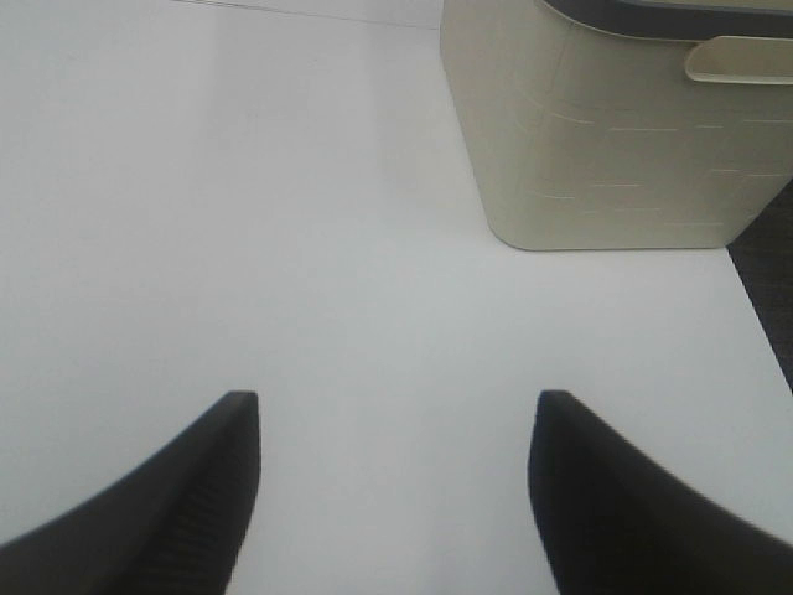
Operator: how far should the hand go to the side and up or down to be in front of the beige bin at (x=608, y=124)
Give it in centimetres. Digits only. Count right and down as positive.
Robot: [+13.5, -2.3]
Operator: Given the gripper's current pointing direction, how far ahead of the fingertips is the beige bin, in centimetres? Digits only.
Robot: 28.4
